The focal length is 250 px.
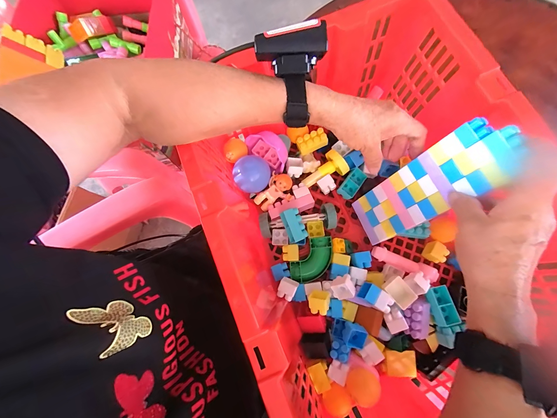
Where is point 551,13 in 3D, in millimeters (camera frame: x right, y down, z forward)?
(564, -403, 510)

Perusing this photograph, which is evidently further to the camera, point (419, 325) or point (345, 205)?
point (345, 205)

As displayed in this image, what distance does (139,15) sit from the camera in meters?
0.594

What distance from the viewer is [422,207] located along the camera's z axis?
302mm

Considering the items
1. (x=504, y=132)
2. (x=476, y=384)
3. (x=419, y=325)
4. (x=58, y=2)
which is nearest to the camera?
(x=476, y=384)

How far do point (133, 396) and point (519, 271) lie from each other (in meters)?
0.318

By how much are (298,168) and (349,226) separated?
121mm

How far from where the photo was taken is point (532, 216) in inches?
7.73

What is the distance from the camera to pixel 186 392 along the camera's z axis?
0.217 meters

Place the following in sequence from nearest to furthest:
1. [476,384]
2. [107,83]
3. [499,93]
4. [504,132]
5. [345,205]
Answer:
1. [476,384]
2. [107,83]
3. [504,132]
4. [499,93]
5. [345,205]

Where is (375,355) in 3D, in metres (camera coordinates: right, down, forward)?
(0.122, 0.183, 0.310)

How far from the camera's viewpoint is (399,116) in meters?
0.269

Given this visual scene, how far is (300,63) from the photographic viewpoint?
0.775 ft

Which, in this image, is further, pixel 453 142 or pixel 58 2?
pixel 58 2

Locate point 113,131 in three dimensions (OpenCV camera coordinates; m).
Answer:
(-0.144, -0.068, 0.216)

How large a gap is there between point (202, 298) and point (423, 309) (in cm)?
30.9

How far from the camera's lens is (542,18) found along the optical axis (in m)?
0.508

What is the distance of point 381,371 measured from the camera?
12.86 inches

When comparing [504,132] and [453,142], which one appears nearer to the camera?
[504,132]

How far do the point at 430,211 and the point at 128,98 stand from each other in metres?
0.338

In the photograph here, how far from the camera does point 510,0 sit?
53.3cm

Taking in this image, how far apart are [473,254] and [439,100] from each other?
0.728 feet

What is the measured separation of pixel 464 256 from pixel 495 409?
0.353 ft
